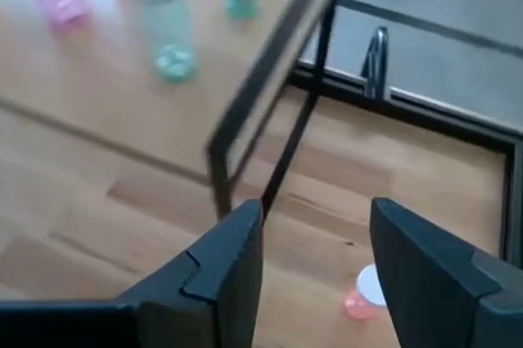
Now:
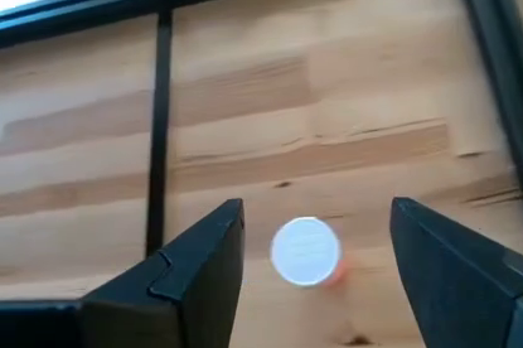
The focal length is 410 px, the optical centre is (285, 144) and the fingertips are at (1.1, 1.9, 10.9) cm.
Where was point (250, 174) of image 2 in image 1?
[330, 226]
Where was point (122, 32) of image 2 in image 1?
[281, 90]
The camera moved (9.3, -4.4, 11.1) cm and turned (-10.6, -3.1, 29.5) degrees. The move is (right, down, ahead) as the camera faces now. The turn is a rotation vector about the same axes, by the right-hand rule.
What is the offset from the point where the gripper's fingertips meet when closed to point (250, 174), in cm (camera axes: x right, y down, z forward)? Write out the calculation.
Match in image 1: (330, 226)
Lens distortion: small
With the camera's turn undone = (330, 226) rotated by (10.6, 3.1, -29.5) degrees = (366, 115)
Shift in x = 366 − 250 = 116 px
Pixels from centre = 366 − 285 = 81 px
Depth = (focal length × move right − pixels from centre × move ahead) ÷ shift = (410 × 9.3 − 81 × 11.1) ÷ 116 = (3813 − 899.1) ÷ 116 = 2913.9 ÷ 116 = 25.1 cm
Right of the camera = (x − centre x) × depth ÷ focal length = (250 − 285) × 25.1 ÷ 410 = -2.1 cm
Down from the camera = (y − centre y) × depth ÷ focal length = (174 − 144) × 25.1 ÷ 410 = 1.8 cm
From the fingertips = (right, down, depth) − fingertips = (-2.1, 1.8, 25.1) − (1.1, 1.9, 10.9) = (-3.2, -0.1, 14.2) cm
Would closing now pinch that exact spot? no
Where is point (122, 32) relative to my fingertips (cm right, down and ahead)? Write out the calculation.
Match in image 1: (281, 90)
Lens distortion: small
With the camera's turn undone = (281, 90) rotated by (10.6, 3.1, -29.5) degrees = (256, 17)
Shift in x = 256 − 122 = 134 px
Pixels from centre = 256 − 285 = -29 px
Depth = (focal length × move right − pixels from centre × move ahead) ÷ shift = (410 × 9.3 − (-29) × 11.1) ÷ 134 = (3813 − (-321.9)) ÷ 134 = 4134.9 ÷ 134 = 30.9 cm
Right of the camera = (x − centre x) × depth ÷ focal length = (122 − 285) × 30.9 ÷ 410 = -12.3 cm
Down from the camera = (y − centre y) × depth ÷ focal length = (32 − 144) × 30.9 ÷ 410 = -8.4 cm
From the fingertips = (right, down, depth) − fingertips = (-12.3, -8.4, 30.9) − (1.1, 1.9, 10.9) = (-13.4, -10.3, 20.0) cm
Would closing now pinch that exact spot? no
